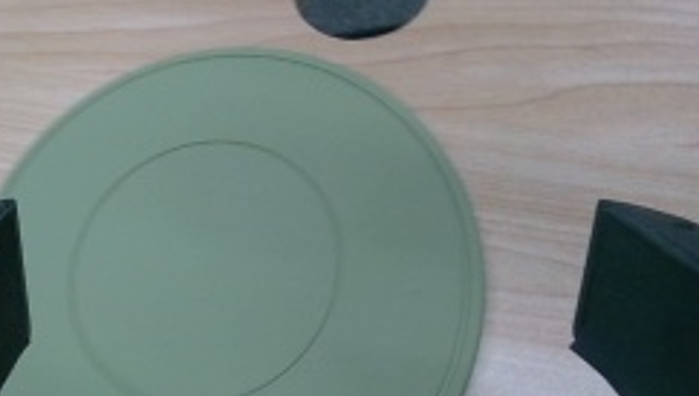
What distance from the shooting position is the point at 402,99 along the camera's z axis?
8.33 inches

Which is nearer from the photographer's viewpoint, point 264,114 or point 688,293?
point 688,293

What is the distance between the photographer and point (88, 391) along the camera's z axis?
175 mm

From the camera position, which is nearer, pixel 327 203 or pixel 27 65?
pixel 327 203

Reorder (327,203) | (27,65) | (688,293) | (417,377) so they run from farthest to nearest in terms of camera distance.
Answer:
(27,65), (327,203), (417,377), (688,293)

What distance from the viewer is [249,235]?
0.19 meters

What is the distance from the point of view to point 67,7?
239 mm

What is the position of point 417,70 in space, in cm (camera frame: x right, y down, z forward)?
(2.2, -4.3, 21.6)

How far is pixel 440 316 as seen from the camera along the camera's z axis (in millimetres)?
178

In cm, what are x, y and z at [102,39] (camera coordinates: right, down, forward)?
(-9.6, -6.2, 23.1)

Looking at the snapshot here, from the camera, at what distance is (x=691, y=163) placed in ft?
0.65

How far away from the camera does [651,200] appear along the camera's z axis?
0.19 m

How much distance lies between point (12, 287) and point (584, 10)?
201 millimetres

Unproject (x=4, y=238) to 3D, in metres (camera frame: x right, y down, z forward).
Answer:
(-0.048, 0.006, 0.081)

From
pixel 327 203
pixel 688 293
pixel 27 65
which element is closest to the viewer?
pixel 688 293

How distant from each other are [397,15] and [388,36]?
0.02 m

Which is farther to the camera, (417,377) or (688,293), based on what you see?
(417,377)

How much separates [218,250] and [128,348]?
0.130 ft

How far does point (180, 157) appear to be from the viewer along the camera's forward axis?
0.20 meters

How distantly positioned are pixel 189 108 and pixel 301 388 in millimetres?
101

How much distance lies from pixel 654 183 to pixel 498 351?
6.7 cm

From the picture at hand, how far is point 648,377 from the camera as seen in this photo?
8.8 cm
